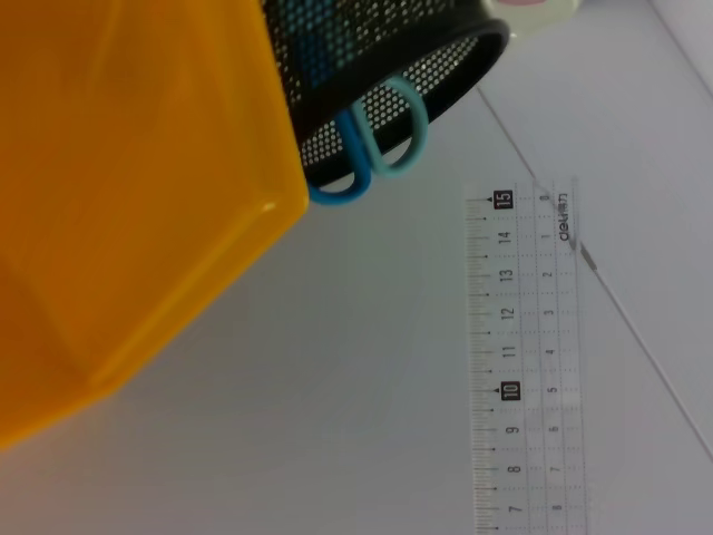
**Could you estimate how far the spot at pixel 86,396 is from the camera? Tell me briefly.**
About 277 mm from the camera.

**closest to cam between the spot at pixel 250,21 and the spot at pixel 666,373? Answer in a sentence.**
The nearer one is the spot at pixel 250,21.

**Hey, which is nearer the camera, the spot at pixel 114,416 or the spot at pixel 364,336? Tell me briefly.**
The spot at pixel 114,416, I think.

